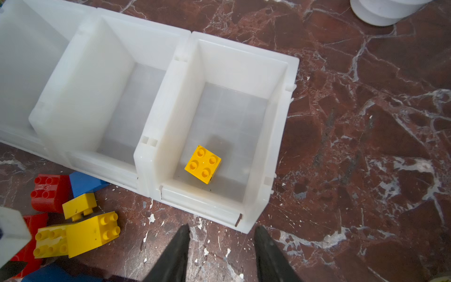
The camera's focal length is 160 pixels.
Of the studs-up yellow brick @ (202, 165) and the blue brick @ (85, 184), the more distant from the viewpoint is the blue brick.
The width of the studs-up yellow brick @ (202, 165) is 3.2 centimeters.
